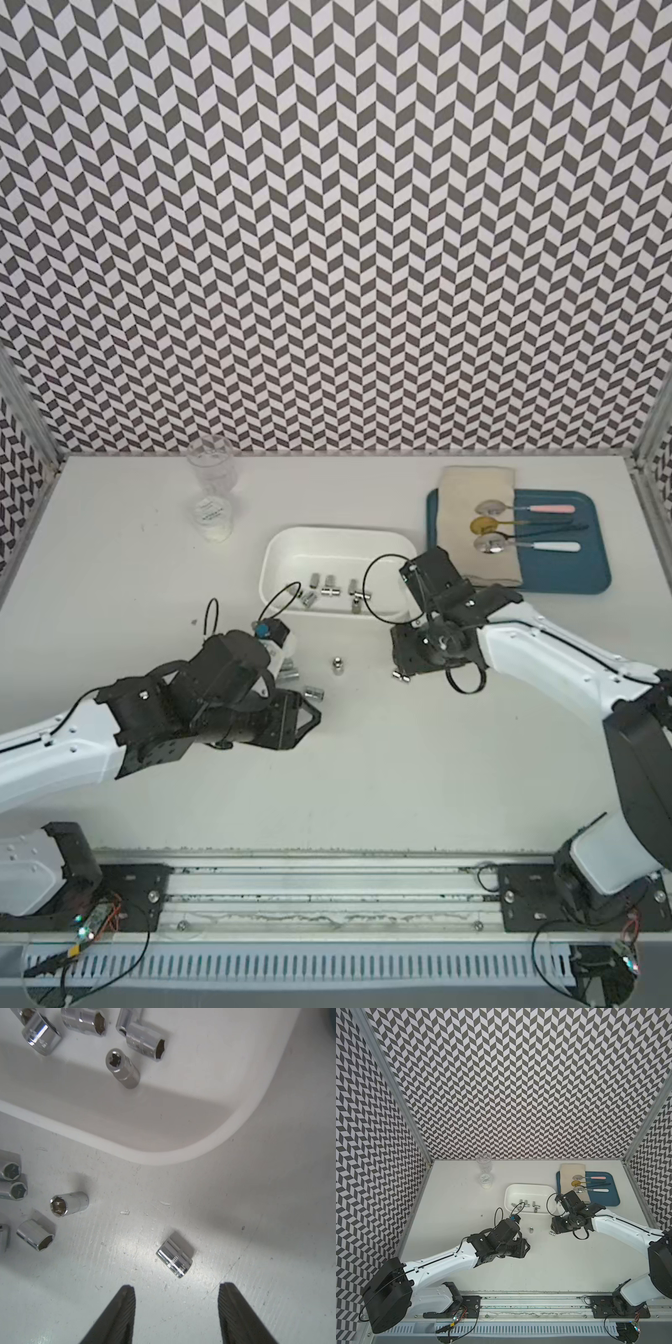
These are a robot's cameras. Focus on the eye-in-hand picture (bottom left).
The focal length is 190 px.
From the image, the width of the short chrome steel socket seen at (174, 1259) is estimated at 1.7 cm.
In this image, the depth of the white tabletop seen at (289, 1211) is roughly 13.3 cm.
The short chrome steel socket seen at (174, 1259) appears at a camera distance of 15.1 cm.
